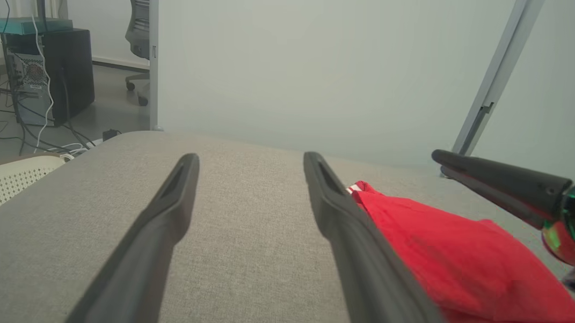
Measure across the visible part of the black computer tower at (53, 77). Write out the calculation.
Actual size: about 42.3 cm
Opposite edges: (9, 81), (92, 75)
Size in pixels = sqrt((92 - 9)^2 + (81 - 75)^2) = 83 px
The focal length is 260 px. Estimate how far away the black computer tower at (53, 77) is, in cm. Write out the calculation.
Depth = focal length * actual size / size in pixels = 260 * 42.3 / 83 = 132.5 cm
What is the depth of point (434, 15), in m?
0.679
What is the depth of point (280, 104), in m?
0.824
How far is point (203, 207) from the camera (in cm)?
33.5
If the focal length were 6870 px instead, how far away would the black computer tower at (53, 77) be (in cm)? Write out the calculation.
Depth = focal length * actual size / size in pixels = 6870 * 42.3 / 83 = 3501.2 cm
